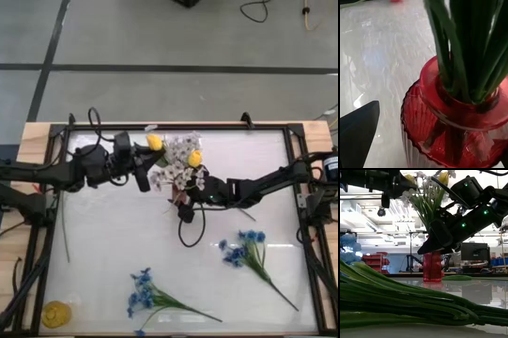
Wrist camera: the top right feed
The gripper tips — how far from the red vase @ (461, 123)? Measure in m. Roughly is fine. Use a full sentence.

Measured at the fingertips, my distance to the red vase @ (461, 123) is 0.05 metres.

